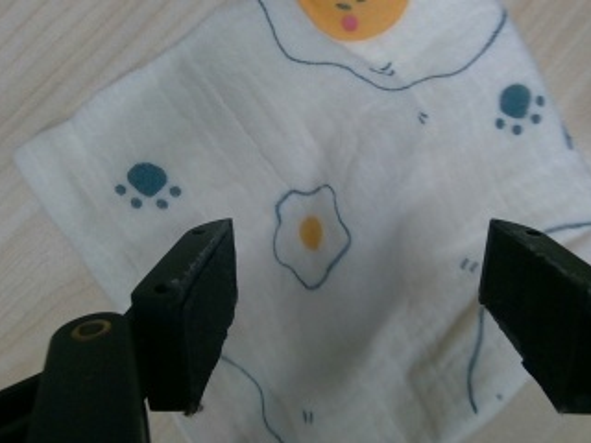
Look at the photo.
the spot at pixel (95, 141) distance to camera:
13.6 cm
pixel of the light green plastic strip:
no light green plastic strip in this image
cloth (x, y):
(322, 157)
